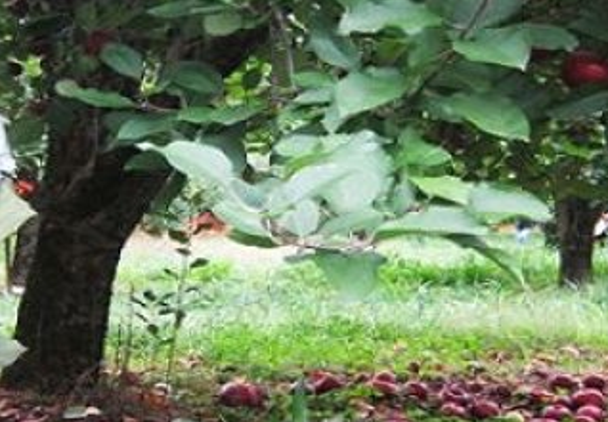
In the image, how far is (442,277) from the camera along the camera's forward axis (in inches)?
436

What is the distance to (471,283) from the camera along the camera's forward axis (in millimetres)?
10926

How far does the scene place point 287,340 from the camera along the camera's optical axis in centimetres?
593

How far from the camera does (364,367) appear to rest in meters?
5.11

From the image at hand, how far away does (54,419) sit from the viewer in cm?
341

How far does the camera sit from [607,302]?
9070mm

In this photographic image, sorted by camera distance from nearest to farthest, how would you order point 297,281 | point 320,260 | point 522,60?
point 320,260, point 522,60, point 297,281

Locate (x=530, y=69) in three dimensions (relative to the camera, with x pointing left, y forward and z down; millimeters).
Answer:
(-422, 2541, -264)

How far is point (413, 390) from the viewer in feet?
13.9

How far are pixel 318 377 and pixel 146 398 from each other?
37.4 inches

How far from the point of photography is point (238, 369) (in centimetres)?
486

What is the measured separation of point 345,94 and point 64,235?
7.10 feet

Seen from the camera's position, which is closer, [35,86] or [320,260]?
[320,260]

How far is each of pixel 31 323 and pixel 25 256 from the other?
13.9 ft

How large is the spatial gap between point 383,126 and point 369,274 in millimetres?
501

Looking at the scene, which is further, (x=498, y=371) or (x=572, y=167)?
(x=498, y=371)

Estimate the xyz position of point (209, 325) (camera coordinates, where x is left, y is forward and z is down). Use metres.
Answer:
(0.45, 6.54, 0.55)

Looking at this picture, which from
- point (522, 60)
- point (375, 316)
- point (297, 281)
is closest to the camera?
point (522, 60)

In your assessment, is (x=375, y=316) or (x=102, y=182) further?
(x=375, y=316)

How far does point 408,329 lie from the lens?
6.66 metres

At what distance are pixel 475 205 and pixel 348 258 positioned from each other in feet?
0.54

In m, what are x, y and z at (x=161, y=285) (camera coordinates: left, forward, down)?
(0.98, 9.42, 0.51)

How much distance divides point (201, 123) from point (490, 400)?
252 cm
